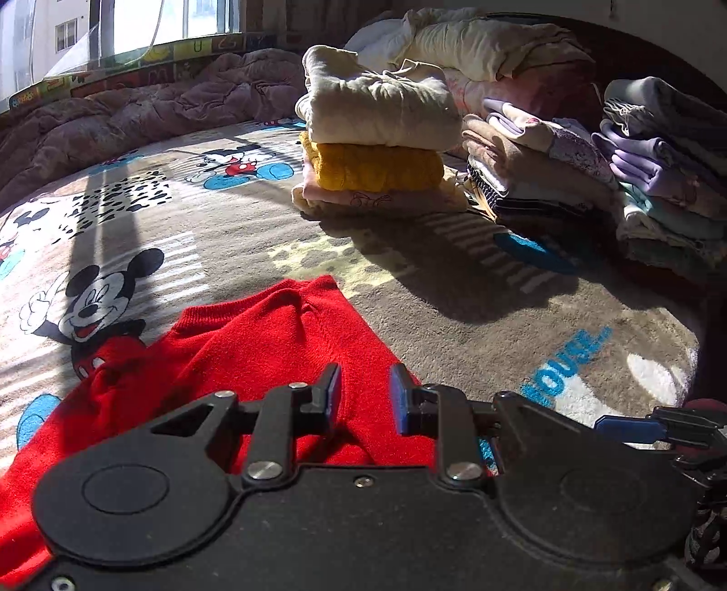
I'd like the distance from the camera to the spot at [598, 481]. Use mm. Roughly 46 mm from the viewpoint.
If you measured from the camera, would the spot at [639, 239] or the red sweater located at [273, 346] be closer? It's the red sweater located at [273, 346].
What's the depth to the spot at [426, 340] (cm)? About 30.3 cm from the camera.
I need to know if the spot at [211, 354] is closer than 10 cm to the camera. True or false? false
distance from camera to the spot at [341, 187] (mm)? 438 mm from the camera.
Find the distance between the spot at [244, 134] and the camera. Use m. Somewhere near 0.952 m.
